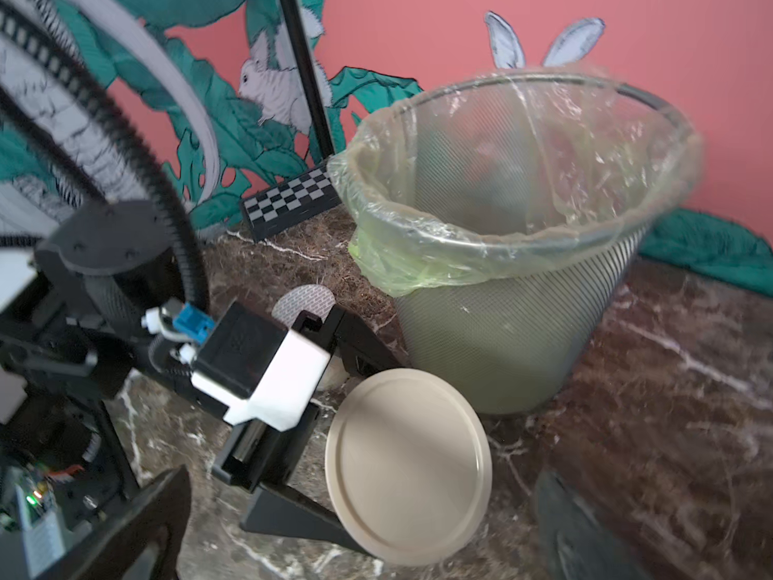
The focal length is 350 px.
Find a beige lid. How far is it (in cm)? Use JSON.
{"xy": [407, 466], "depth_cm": 16.7}
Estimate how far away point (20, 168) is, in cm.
56.9
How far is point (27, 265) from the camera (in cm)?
22.0
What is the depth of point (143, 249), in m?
0.171
